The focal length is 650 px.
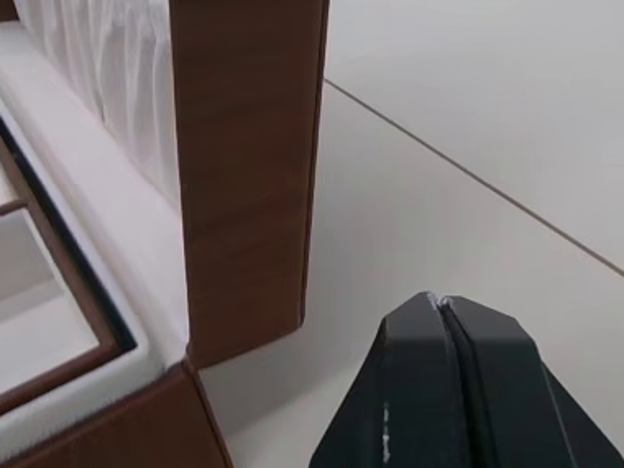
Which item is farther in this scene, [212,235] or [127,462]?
[127,462]

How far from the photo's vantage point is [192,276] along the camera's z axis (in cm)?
12.8

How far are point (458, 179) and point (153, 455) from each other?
167mm

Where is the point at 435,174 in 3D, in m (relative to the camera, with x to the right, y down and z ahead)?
(0.052, -0.024, 0.267)

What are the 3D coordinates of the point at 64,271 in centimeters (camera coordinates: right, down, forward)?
(-5.8, 0.9, 15.8)

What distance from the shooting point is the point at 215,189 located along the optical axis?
12.0cm

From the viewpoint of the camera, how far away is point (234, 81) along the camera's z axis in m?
0.111

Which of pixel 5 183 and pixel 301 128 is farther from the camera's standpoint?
pixel 5 183

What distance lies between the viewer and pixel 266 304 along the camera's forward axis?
141 mm

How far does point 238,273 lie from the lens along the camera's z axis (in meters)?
0.133

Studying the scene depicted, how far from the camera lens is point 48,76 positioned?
0.255 m

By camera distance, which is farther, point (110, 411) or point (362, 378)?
point (110, 411)

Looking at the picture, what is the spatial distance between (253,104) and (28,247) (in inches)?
4.00

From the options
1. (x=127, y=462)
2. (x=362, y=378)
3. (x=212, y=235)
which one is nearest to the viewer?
(x=362, y=378)

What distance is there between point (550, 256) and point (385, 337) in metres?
0.168

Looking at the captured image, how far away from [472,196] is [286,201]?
0.144 metres

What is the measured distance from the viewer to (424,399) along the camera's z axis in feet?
0.213

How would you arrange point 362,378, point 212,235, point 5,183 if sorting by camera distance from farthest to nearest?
1. point 5,183
2. point 212,235
3. point 362,378

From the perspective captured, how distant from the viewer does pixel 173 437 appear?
0.149 meters

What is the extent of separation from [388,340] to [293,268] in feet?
0.221

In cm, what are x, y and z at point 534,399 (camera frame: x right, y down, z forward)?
(2.4, 1.8, 6.5)

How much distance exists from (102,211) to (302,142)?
8.3cm

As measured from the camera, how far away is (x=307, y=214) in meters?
0.135
